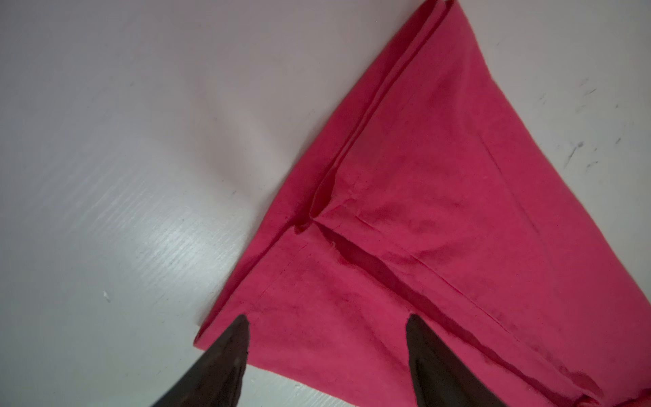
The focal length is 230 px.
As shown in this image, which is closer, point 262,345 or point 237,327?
point 237,327

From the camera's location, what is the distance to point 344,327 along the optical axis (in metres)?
0.168

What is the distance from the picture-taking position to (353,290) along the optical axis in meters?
0.164

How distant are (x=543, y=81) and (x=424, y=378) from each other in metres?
0.203

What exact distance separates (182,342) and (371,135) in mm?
171

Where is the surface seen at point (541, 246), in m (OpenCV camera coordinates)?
(0.186, 0.038, 0.196)

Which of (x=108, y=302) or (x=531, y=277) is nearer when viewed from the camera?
(x=108, y=302)

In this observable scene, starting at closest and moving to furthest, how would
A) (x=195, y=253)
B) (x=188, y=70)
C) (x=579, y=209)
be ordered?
(x=188, y=70), (x=195, y=253), (x=579, y=209)

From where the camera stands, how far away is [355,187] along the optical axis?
0.144 meters

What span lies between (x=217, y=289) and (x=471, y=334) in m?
0.217

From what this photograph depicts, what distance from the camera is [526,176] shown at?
17.5 centimetres

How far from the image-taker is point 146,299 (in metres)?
0.135

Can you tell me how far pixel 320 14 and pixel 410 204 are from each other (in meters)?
0.119

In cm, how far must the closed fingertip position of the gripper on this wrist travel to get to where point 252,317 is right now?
7.6

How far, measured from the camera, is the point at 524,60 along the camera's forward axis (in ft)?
0.512

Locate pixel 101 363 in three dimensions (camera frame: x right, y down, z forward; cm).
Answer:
(-13.5, 9.2, 13.7)

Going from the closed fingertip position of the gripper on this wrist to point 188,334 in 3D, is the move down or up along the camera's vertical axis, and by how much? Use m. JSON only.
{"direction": "down", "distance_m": 0.029}

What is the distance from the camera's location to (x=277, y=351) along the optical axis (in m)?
0.159

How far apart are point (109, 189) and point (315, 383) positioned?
7.12 inches

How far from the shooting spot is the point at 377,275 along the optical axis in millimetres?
168

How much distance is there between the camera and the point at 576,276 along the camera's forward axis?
22.0cm

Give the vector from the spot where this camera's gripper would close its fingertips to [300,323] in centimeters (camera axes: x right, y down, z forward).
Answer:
(-1.7, 2.9, 6.4)

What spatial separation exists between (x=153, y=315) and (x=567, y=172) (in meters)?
0.322

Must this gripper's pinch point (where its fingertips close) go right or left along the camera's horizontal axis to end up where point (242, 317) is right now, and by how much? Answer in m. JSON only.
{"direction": "left", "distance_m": 0.033}

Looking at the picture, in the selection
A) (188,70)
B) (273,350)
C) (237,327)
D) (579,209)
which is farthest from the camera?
(579,209)

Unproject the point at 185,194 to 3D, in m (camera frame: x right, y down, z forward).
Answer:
(-0.078, -0.003, 0.126)

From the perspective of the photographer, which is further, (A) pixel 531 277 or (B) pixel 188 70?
(A) pixel 531 277
